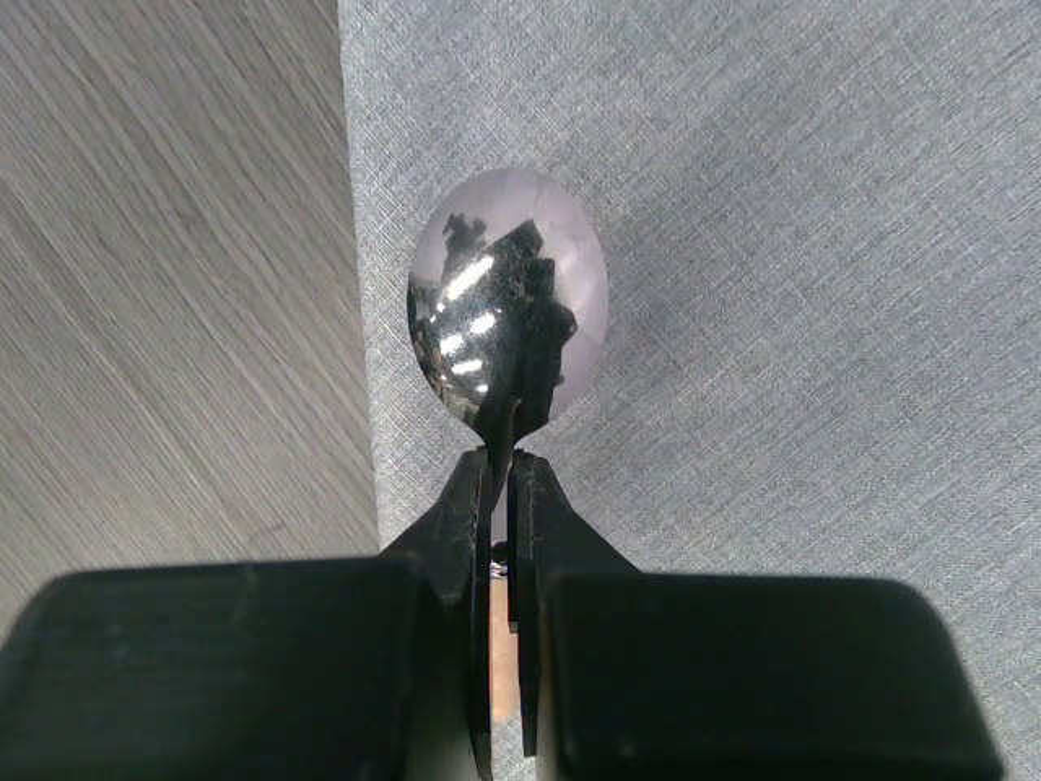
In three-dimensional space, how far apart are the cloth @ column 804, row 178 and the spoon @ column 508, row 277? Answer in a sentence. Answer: The spoon @ column 508, row 277 lies at a distance from the cloth @ column 804, row 178 of about 87 millimeters.
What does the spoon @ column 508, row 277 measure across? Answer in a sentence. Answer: The span of the spoon @ column 508, row 277 from edge to edge is 40 millimeters.
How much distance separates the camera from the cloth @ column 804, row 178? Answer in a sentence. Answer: The estimated depth of the cloth @ column 804, row 178 from the camera is 154 millimeters.
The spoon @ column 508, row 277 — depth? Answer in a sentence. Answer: Along the camera's viewing axis, the spoon @ column 508, row 277 is 115 millimeters out.
